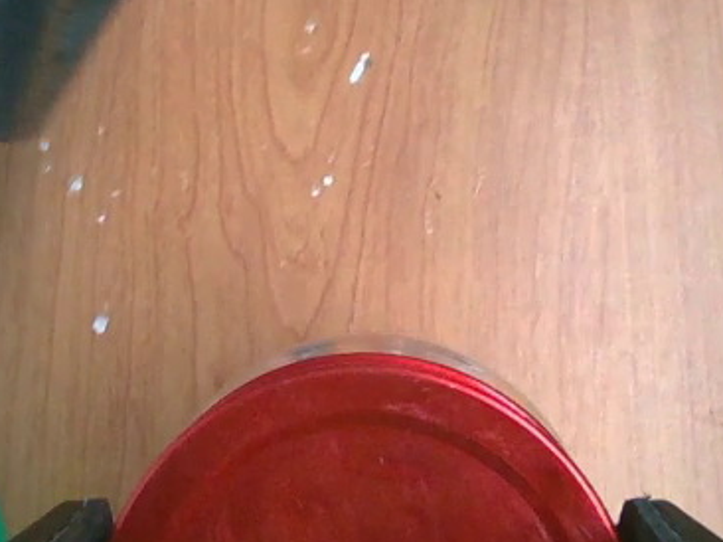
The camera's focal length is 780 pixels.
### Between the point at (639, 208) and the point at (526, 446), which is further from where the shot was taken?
the point at (639, 208)

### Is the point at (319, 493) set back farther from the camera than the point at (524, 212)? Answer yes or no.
no

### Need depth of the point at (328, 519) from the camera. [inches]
3.4 inches

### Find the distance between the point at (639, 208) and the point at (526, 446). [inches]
6.2 inches

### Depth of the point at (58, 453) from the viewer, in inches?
8.3 inches

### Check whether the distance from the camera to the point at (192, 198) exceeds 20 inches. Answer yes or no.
no

